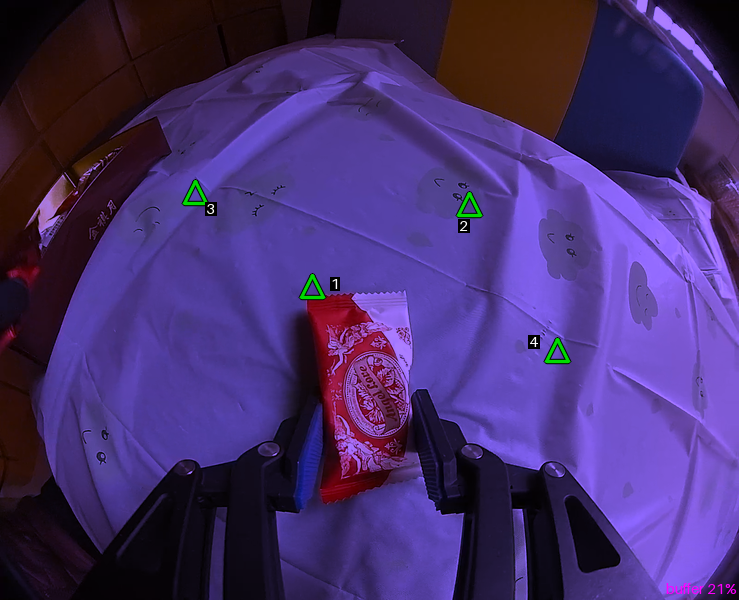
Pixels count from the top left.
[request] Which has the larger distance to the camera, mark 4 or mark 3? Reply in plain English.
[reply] Comparing how far mark 4 and mark 3 are from the camera, the farther is mark 3.
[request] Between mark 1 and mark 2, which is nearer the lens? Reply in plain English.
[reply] The nearer to the camera, of mark 2 and mark 1, is mark 1.
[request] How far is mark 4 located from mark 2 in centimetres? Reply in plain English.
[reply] The Euclidean distance from mark 4 to mark 2 measures 11.1 cm.
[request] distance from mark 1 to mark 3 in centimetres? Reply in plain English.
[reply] The actual distance between mark 1 and mark 3 is close to 14.6 cm.
